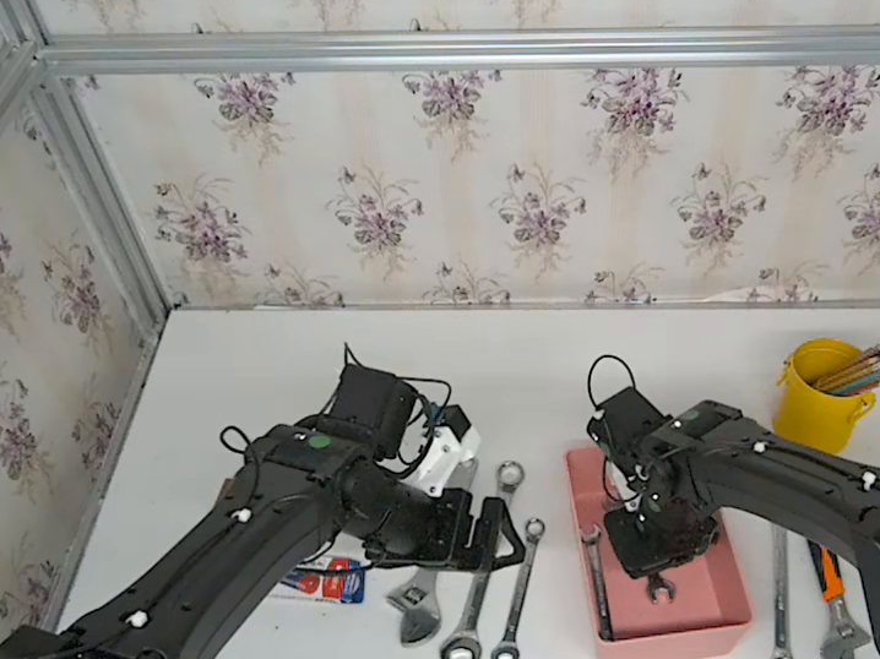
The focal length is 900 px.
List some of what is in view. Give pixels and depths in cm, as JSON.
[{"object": "colored pencils bunch", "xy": [873, 368], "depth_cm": 96.3}]
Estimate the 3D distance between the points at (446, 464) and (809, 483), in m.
0.320
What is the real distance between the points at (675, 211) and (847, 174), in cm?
21.7
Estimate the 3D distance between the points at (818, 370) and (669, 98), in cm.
36.4
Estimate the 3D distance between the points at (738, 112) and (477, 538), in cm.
62.6
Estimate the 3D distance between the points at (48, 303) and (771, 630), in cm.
88.3
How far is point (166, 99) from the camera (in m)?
1.023
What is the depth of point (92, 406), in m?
1.113
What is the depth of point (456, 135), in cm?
107.3
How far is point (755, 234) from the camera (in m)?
1.196
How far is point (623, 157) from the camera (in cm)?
110.7
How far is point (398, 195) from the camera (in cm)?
113.8
